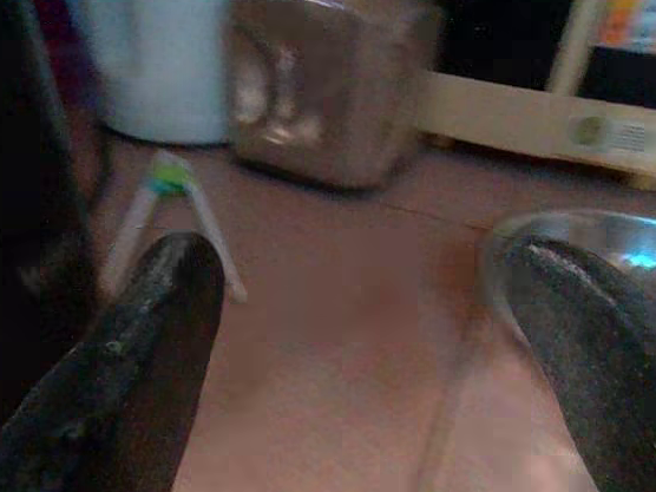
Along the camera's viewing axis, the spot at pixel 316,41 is 25 cm out.
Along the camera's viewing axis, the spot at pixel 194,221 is 26 cm out.
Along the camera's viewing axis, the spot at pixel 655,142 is 30 cm out.
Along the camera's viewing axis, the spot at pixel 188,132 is 33 cm out.
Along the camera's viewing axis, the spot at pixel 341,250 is 25 cm out.
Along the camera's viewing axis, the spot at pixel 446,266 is 25 cm out.
